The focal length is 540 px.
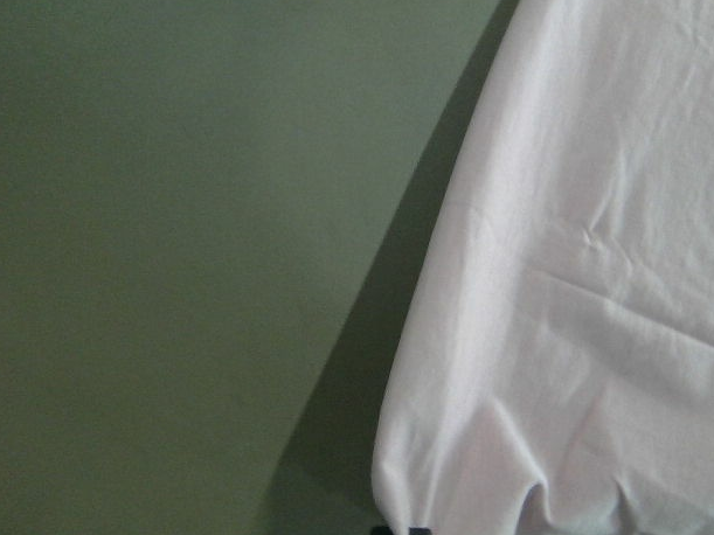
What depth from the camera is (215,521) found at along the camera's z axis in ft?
0.60

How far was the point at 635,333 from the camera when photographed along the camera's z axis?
0.19 m

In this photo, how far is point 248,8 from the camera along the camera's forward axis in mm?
201

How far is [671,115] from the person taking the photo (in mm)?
209

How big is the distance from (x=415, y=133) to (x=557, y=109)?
0.06 m

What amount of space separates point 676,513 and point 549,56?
6.75 inches

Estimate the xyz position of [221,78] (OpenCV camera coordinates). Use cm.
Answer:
(-4.9, -6.8, 19.8)

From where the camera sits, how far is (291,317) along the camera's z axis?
0.19 m

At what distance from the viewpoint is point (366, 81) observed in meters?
0.20

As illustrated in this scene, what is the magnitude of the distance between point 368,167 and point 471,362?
0.258ft

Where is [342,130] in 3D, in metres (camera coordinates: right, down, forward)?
(-0.005, -0.050, 0.199)

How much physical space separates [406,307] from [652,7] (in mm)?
155

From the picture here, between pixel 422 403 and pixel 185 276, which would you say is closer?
pixel 422 403

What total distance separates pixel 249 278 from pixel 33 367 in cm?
7.8

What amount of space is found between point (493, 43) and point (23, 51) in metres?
0.17

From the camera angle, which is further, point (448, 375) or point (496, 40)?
point (496, 40)

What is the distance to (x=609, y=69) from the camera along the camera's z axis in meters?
0.21

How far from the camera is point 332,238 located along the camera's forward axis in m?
0.20

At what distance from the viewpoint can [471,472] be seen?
17.6 centimetres

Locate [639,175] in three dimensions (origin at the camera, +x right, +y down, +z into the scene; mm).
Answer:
(108, -35, 206)
